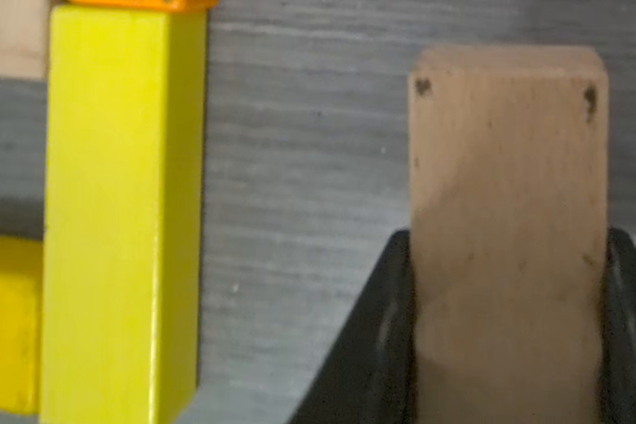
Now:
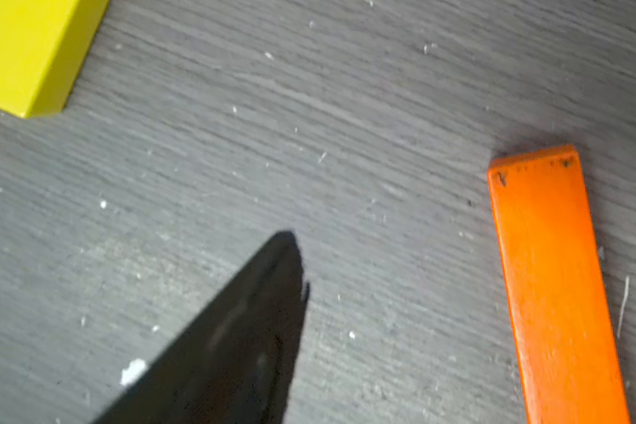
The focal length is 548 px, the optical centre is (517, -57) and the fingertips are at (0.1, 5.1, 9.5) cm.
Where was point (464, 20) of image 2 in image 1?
out of view
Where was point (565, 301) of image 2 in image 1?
out of view
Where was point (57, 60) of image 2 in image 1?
[166, 351]
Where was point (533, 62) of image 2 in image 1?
out of view
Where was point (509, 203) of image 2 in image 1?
out of view
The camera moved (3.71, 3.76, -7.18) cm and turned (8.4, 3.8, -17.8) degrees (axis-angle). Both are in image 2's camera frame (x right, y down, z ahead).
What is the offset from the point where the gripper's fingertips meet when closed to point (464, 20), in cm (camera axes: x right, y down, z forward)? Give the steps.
Same point in image 1: out of view, so can't triangulate
Depth ≈ 18.7 cm
Right of the camera = (x − centre x) × depth ÷ focal length = (464 − 517) × 18.7 ÷ 548 = -1.8 cm
Down from the camera = (y − centre y) × depth ÷ focal length = (20 − (-57)) × 18.7 ÷ 548 = 2.6 cm
From the fingertips = (right, down, depth) − fingertips = (-1.8, 2.6, 18.7) − (0.1, 5.1, 9.5) = (-1.9, -2.5, 9.2) cm
Between the fingers? no
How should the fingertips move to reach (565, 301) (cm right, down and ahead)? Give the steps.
Same point in image 1: out of view, so can't triangulate
Depth ≈ 16.0 cm
Right of the camera ≈ 1.4 cm
Down from the camera ≈ 9.8 cm
From the fingertips = (right, down, depth) − fingertips = (1.4, 9.8, 16.0) − (0.1, 5.1, 9.5) = (1.3, 4.7, 6.5) cm
Between the fingers? no
